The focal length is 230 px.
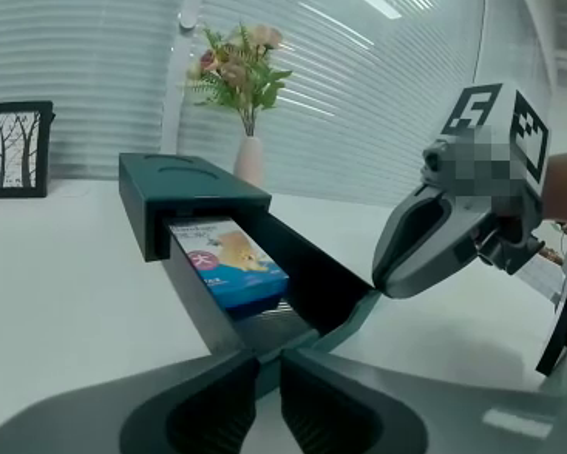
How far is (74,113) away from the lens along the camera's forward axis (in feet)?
1.11

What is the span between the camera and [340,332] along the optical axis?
6.12 inches

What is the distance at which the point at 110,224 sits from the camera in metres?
0.26

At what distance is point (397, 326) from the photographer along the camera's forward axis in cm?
22.6

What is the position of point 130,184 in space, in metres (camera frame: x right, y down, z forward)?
(-0.181, -0.052, 0.244)

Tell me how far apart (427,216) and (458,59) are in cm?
101.3

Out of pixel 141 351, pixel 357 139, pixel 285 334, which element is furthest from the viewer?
pixel 357 139

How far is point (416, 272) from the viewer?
0.16 meters

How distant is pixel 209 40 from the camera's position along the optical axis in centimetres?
32.5

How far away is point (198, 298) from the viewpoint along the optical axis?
0.476ft

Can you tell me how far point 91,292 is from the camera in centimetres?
15.8

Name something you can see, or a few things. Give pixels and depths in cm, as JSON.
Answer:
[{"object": "sleeve", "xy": [187, 179], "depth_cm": 27.5}, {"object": "tray", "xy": [314, 286], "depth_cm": 21.3}, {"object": "small package", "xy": [229, 267], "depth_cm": 18.3}]

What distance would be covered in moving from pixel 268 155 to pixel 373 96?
0.37m

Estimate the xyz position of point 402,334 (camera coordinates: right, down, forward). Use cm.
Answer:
(12.6, 11.1, 21.7)

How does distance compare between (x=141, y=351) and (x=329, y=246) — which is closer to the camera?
(x=141, y=351)

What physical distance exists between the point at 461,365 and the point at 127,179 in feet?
1.46

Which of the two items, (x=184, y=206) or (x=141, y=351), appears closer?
(x=141, y=351)

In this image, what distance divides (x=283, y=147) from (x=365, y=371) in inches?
22.13
